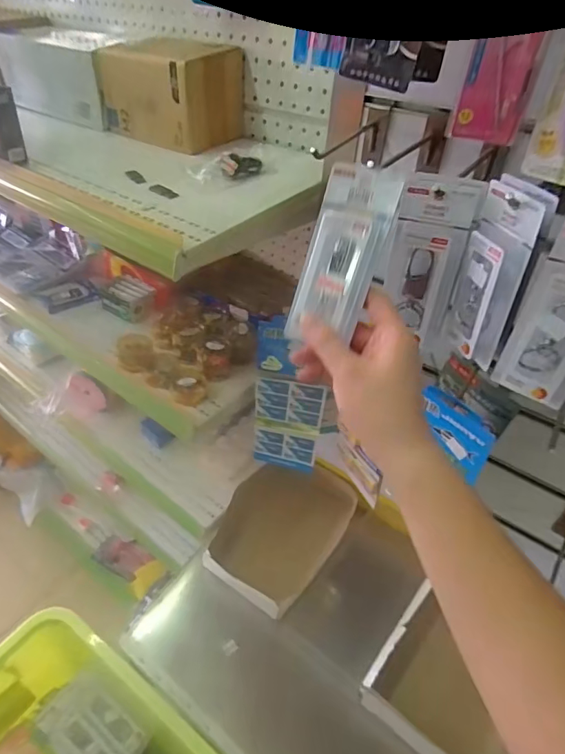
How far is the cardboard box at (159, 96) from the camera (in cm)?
77.4
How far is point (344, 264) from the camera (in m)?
0.366
